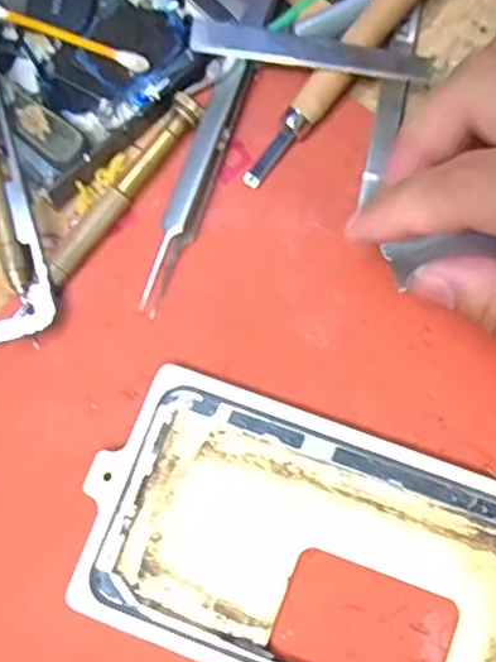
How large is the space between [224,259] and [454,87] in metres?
0.096

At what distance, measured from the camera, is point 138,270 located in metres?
0.263

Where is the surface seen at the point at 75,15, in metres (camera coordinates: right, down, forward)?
(-0.066, -0.119, 0.287)

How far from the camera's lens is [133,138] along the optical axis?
0.918 ft

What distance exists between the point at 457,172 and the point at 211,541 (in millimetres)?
137

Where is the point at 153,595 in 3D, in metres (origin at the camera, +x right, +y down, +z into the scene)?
(-0.031, 0.086, 0.229)

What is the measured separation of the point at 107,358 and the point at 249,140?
0.095 m

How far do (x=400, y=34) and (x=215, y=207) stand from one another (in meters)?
0.098

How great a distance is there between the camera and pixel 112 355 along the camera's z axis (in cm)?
25.6

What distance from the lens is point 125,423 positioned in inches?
9.75

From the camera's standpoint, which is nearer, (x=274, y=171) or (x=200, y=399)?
(x=200, y=399)

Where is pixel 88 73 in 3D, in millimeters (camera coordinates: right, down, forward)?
(-60, -97, 283)

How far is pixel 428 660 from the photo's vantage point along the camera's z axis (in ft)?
0.717

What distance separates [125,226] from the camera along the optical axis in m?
0.266

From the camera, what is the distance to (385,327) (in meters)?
0.248

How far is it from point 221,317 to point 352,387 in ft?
0.172

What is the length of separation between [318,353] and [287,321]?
0.016 m

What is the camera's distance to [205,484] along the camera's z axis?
0.782 feet

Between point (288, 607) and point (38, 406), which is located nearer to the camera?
point (288, 607)

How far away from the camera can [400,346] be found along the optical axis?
0.806 ft
